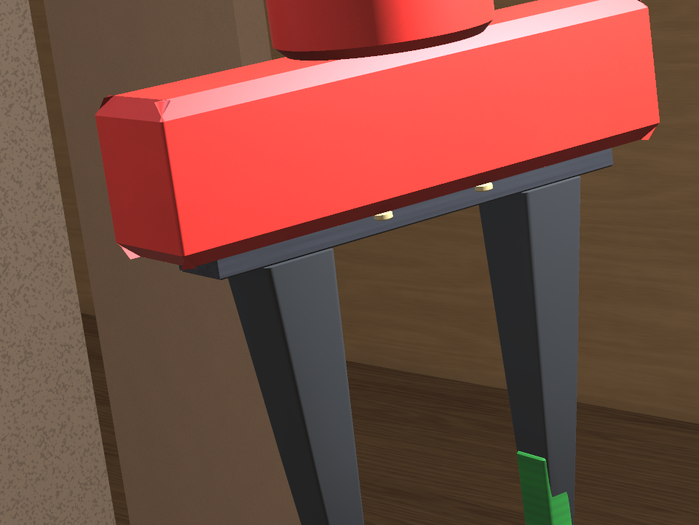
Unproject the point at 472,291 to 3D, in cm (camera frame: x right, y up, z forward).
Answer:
(23.7, -5.6, 386.6)

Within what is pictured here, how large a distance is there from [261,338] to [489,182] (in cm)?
7.6

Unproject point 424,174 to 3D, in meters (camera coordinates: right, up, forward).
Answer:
(0.019, 0.023, 0.522)

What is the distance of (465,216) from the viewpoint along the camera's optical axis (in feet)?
12.560

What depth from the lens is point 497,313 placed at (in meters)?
0.573

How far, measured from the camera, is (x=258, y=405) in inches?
109.97

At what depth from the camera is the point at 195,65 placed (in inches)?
106.63

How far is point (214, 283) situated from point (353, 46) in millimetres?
2305

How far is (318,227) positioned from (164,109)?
0.055 metres

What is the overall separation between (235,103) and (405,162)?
0.177 feet

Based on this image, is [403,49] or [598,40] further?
[598,40]

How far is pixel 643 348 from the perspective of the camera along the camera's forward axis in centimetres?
356.4

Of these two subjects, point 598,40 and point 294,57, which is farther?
point 598,40

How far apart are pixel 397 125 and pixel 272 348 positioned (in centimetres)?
6.6

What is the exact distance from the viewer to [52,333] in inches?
81.14

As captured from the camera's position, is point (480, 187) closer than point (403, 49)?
No

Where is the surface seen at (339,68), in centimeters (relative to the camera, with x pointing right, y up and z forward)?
(-0.2, 4.9, 50.5)

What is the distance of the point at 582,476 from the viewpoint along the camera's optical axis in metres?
3.324

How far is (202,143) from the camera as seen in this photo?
0.482 metres

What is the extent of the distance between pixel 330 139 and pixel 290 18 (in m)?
0.034

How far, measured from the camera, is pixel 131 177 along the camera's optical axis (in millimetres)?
493
